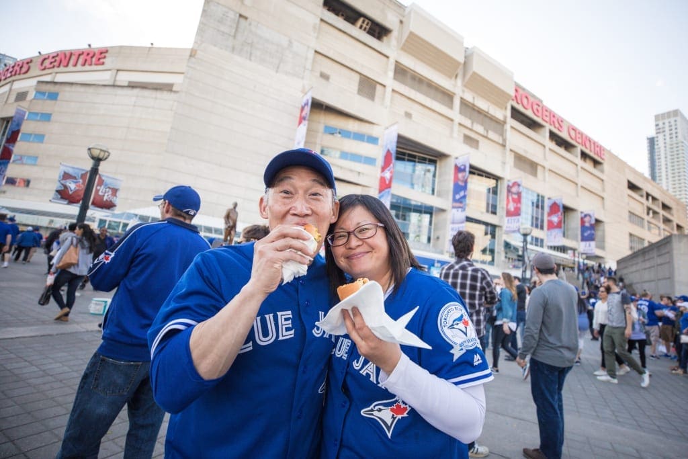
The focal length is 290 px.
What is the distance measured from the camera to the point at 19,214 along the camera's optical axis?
26875 mm

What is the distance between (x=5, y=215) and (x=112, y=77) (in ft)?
105

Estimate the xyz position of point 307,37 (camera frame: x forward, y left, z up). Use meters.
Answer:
(26.94, 3.40, 17.77)

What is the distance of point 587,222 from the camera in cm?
3466

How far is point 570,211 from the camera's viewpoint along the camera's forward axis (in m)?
45.2

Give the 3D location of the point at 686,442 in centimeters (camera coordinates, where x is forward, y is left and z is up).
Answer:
(434, -512, -318)

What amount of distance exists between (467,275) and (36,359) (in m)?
6.70

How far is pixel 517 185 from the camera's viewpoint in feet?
95.4

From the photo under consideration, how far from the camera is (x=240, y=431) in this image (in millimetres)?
1161

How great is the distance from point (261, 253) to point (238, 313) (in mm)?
228

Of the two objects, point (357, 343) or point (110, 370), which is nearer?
point (357, 343)

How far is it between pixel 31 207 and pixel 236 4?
2711cm

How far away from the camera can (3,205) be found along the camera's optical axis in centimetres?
2798

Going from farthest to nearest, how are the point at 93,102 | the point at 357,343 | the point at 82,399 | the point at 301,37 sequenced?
the point at 93,102
the point at 301,37
the point at 82,399
the point at 357,343

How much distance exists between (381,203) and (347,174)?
26975mm

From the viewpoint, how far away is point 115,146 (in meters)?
29.9

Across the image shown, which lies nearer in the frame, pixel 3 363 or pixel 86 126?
pixel 3 363

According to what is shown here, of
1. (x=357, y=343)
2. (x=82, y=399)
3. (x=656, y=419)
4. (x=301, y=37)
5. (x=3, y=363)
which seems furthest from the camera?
(x=301, y=37)

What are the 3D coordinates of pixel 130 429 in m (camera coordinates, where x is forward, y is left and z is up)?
(2.27, 1.68, -1.57)

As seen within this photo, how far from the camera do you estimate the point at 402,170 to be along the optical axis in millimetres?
32906

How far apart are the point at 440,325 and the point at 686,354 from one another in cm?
1275

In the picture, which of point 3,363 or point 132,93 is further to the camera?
point 132,93

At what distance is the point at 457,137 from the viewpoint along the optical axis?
34.4 meters
